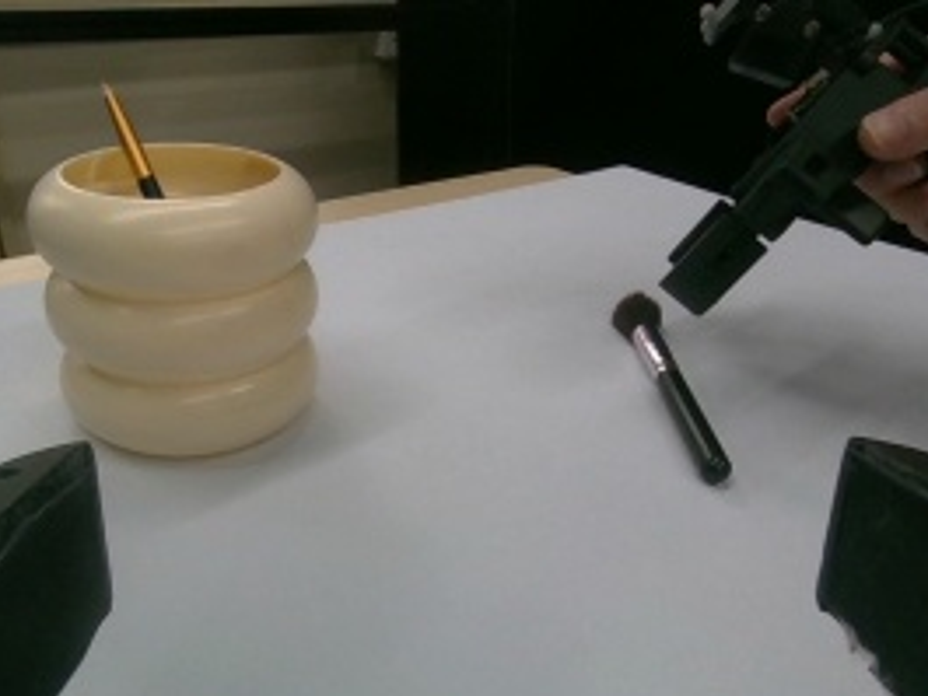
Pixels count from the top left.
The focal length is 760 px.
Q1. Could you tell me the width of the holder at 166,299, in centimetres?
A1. 9.7 centimetres

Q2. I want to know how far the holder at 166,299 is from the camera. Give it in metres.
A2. 0.254 metres

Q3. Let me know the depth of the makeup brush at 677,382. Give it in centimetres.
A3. 34.4 centimetres

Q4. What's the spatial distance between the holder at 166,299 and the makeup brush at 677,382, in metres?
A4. 0.226 metres

